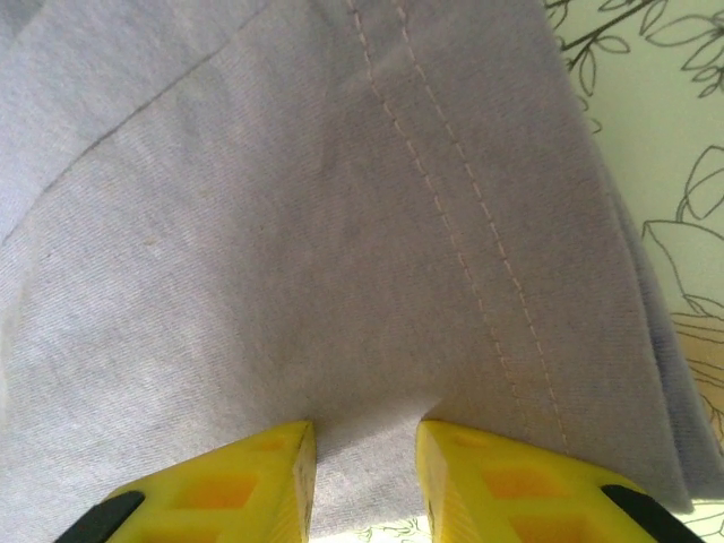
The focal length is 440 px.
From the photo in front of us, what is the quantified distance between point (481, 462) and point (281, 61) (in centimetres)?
7.3

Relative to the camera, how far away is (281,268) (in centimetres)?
8.4

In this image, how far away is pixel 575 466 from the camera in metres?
0.068

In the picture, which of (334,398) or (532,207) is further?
(334,398)

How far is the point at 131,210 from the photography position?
0.274 feet

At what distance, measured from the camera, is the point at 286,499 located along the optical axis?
64mm

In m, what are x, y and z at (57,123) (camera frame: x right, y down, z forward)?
(-0.057, -0.027, 0.081)

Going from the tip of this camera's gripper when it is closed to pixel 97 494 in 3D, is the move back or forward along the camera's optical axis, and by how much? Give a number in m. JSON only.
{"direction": "forward", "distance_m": 0.019}

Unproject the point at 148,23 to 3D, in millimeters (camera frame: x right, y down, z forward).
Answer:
(-36, -42, 73)

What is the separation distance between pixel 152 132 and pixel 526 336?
76 mm

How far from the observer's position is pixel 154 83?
7.7cm

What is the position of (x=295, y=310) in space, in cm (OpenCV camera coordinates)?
(-1.4, 0.8, 8.6)

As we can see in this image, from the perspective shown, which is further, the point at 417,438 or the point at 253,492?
the point at 417,438

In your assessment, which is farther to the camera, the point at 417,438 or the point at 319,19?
the point at 417,438

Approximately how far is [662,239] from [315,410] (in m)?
0.070

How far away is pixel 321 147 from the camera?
0.075m

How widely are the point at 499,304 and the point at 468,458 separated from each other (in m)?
0.026

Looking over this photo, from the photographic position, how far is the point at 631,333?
0.071 metres

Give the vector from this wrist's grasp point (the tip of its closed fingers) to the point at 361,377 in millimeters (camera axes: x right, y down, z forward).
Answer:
(-2, -15, -7)

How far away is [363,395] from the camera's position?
8.8 centimetres

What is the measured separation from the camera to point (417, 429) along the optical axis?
90 mm

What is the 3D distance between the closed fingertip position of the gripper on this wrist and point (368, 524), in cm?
2.7

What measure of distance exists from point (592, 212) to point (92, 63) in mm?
88

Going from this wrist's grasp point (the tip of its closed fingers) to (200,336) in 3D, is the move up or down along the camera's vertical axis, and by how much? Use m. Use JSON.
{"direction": "up", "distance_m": 0.022}

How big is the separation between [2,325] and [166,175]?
6.1 cm
